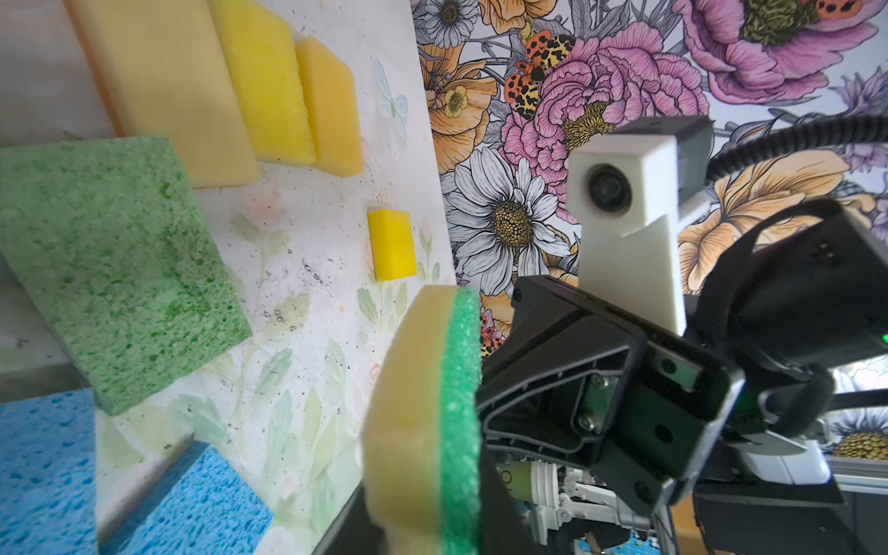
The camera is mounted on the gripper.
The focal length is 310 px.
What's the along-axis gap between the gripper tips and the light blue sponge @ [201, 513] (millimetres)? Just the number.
42
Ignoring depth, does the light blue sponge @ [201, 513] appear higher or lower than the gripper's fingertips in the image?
lower
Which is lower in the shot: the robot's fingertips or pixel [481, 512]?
pixel [481, 512]
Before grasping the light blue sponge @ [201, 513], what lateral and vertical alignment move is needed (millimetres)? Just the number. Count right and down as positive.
[-133, +114]
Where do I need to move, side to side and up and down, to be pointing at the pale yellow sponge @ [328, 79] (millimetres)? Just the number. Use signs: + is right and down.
[-100, -104]
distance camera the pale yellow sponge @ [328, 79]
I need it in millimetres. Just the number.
312
